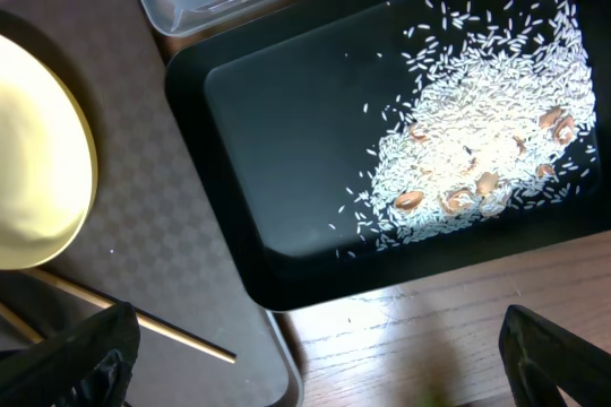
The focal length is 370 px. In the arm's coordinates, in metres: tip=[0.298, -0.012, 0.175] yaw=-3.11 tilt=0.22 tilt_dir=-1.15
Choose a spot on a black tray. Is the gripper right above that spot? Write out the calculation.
Black tray: pixel (274, 83)
Going straight down, the gripper lands at: (336, 193)
Offset right in the image ≈ -0.046 m
Offset up in the image ≈ 0.078 m
Image right, in the arm's axes = (cos(yaw), sin(yaw)) = (cos(-3.11), sin(-3.11)) = (-1.000, -0.032)
Image up, in the arm's axes = (-sin(yaw), cos(yaw)) = (0.032, -1.000)
Move = offset right × image right + offset up × image up = -0.046 × (-1.000, -0.032) + 0.078 × (0.032, -1.000) = (0.048, -0.077) m
Goal = tip + move = (0.298, -0.012) + (0.048, -0.077) = (0.346, -0.089) m
Length of the move = √(0.048² + (-0.077)²) = 0.091 m
Lined up (within 0.02 m)? 0.091 ≥ 0.02, so no
